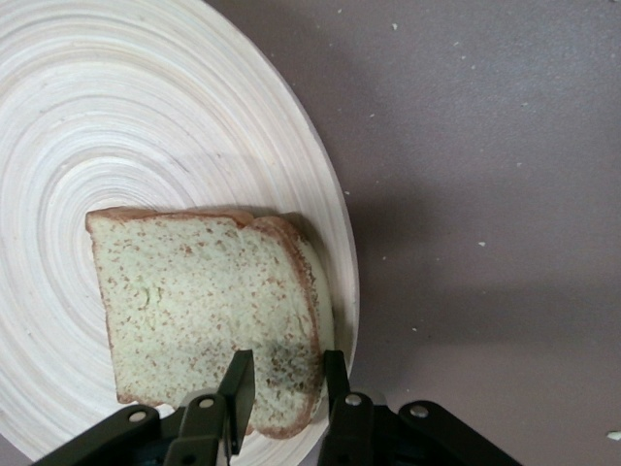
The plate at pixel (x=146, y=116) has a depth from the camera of 0.196 metres.
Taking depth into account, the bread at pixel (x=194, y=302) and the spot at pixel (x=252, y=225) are 0.057 metres apart.
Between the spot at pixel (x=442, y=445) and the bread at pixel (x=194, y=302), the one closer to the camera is the spot at pixel (x=442, y=445).
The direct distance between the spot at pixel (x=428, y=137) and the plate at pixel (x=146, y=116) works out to 0.143 metres.
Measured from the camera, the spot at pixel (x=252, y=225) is 0.173 metres away.
